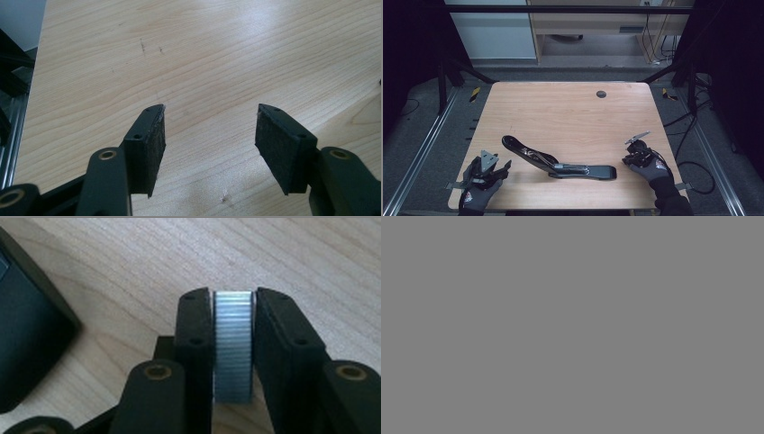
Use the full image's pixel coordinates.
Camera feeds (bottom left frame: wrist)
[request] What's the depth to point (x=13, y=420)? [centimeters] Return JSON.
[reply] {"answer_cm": 12.4}
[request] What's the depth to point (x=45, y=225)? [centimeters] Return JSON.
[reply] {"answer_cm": 12.6}
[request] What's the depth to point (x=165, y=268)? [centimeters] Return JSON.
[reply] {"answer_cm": 12.1}
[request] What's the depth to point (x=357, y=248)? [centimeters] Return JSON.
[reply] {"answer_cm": 11.5}
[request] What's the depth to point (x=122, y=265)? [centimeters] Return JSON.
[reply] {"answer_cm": 12.3}
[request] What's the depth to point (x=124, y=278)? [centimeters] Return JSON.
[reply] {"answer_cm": 12.3}
